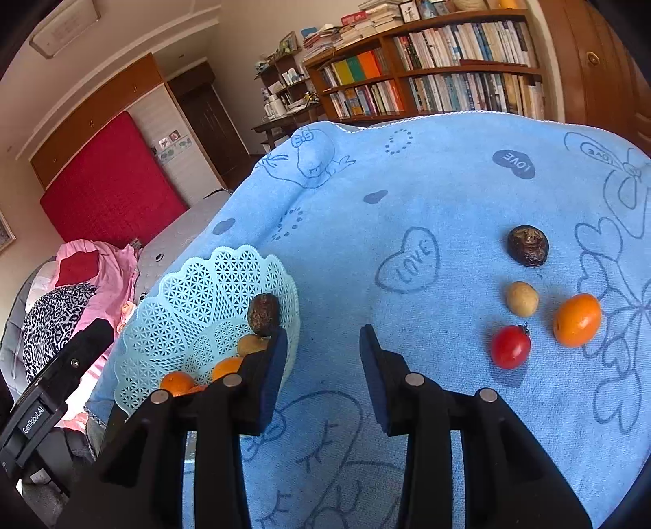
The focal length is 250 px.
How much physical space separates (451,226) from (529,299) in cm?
11.8

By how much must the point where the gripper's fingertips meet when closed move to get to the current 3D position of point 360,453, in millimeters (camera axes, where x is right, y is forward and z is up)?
(23, 0, -85)

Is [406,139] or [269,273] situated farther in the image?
[406,139]

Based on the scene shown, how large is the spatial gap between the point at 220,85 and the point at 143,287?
4.641 meters

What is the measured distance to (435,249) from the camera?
0.221 m

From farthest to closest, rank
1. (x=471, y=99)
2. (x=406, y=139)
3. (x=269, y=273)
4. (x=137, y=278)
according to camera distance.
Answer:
1. (x=137, y=278)
2. (x=471, y=99)
3. (x=406, y=139)
4. (x=269, y=273)

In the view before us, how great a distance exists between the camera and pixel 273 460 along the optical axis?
0.141 meters

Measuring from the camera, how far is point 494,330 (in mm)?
148

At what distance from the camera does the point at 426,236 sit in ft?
0.767

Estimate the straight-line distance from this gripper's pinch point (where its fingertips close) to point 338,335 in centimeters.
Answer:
7.6

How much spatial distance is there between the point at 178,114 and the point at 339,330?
387.9 centimetres

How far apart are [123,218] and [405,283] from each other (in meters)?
3.425

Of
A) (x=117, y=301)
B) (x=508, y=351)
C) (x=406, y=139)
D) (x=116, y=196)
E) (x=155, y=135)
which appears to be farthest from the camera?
(x=155, y=135)

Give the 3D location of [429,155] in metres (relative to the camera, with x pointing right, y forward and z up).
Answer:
(0.164, 0.334, 0.174)

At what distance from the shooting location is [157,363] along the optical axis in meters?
0.221

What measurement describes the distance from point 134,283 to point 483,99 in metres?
2.425

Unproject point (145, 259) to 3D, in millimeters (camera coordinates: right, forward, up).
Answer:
(-1501, 1737, 70)

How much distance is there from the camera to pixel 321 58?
1.294 metres

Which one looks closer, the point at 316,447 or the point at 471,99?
the point at 316,447

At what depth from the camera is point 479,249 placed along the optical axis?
19.8 centimetres

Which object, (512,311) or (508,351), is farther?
(512,311)

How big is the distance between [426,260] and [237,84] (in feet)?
14.944

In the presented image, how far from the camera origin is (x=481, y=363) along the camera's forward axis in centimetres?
13.9

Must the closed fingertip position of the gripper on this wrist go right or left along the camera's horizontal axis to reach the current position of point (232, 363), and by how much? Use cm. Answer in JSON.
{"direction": "left", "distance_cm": 7.4}

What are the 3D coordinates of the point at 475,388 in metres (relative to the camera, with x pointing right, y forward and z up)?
(0.101, 0.129, -0.079)

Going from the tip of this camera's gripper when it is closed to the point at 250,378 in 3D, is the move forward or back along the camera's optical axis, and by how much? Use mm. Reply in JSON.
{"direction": "back", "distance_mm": 49}

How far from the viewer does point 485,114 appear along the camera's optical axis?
0.322 metres
